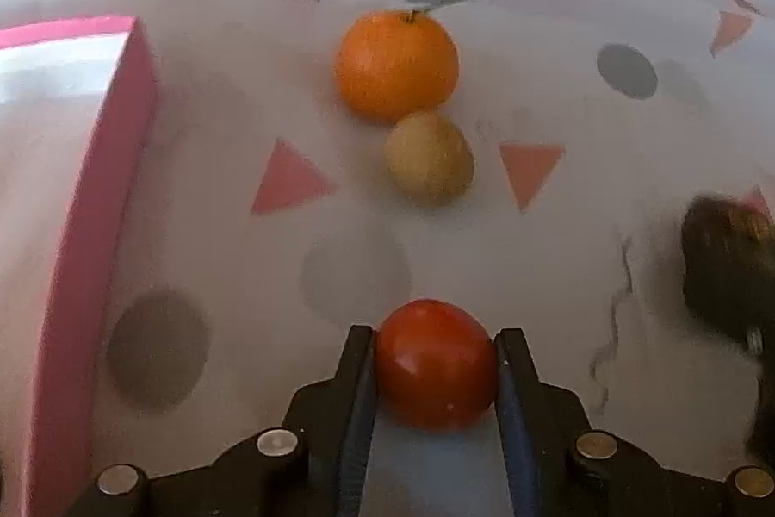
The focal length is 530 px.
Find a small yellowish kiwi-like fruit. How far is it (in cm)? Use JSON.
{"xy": [430, 158], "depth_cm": 14.5}
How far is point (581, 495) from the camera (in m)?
0.07
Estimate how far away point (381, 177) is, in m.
0.16
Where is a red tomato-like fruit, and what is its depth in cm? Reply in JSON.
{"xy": [436, 365], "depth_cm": 10.6}
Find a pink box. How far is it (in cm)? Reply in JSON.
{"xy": [94, 223], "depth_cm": 11.2}
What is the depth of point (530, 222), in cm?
16.2
